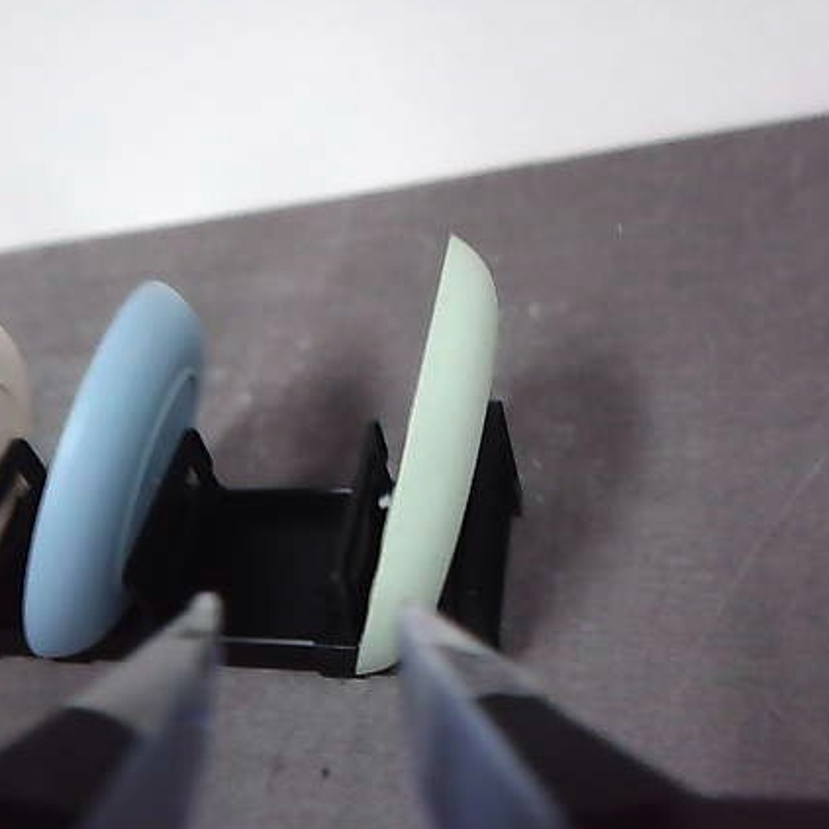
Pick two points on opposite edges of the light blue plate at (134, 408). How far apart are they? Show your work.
Real size ≈ 18.5 cm
Edge pixels: (41, 655), (178, 294)
Size in the image = sqrt((178 - 41)^2 + (655 - 294)^2) = 386 px
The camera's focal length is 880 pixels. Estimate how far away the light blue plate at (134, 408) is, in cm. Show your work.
Distance from the camera = focal length * real size / size in the image = 880 * 18.5 / 386 = 42.2 cm
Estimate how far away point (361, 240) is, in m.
0.734
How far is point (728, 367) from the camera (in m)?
0.516
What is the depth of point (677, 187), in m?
0.652
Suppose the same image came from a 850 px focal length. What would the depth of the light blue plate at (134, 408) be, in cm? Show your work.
Distance from the camera = focal length * real size / size in the image = 850 * 18.5 / 386 = 40.7 cm
